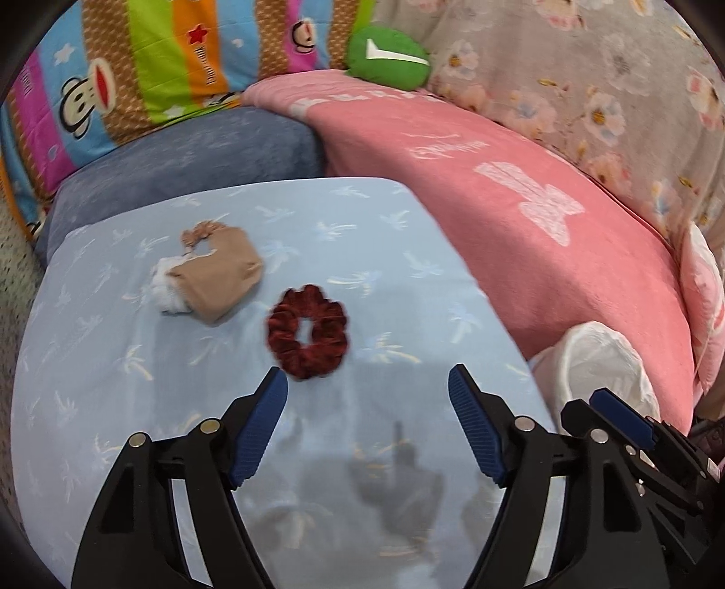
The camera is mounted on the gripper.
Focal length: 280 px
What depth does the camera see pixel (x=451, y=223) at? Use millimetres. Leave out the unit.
441
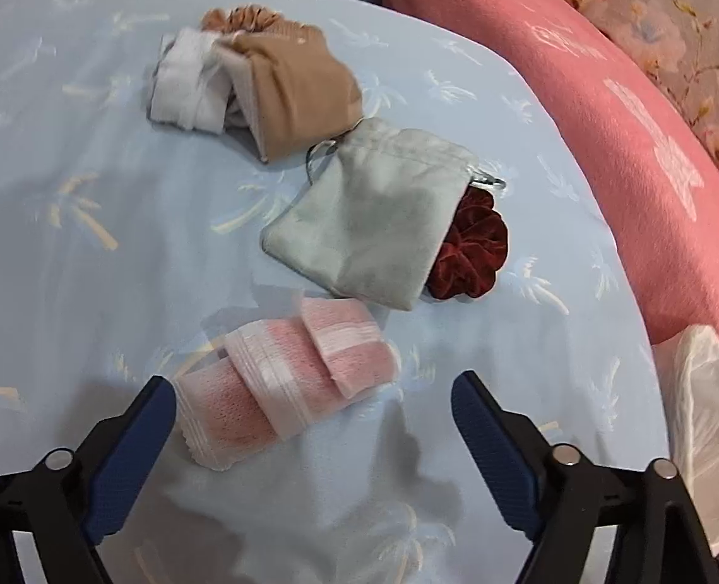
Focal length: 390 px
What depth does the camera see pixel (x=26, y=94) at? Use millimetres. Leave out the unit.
143
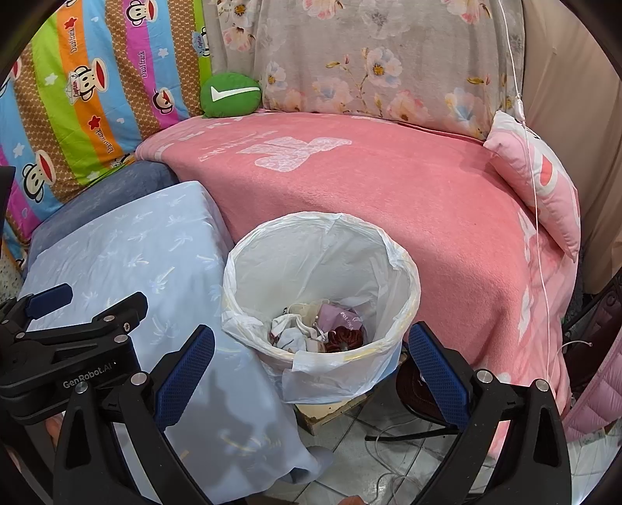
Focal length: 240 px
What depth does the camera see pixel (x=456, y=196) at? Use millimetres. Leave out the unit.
382
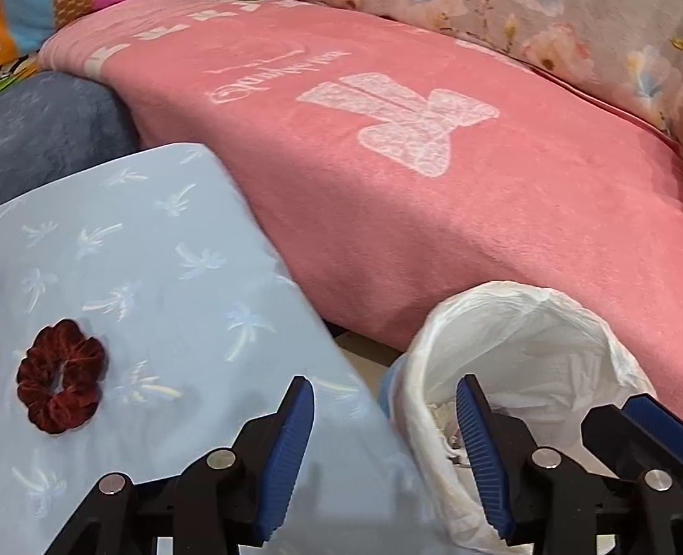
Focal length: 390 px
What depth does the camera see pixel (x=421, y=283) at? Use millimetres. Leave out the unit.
410
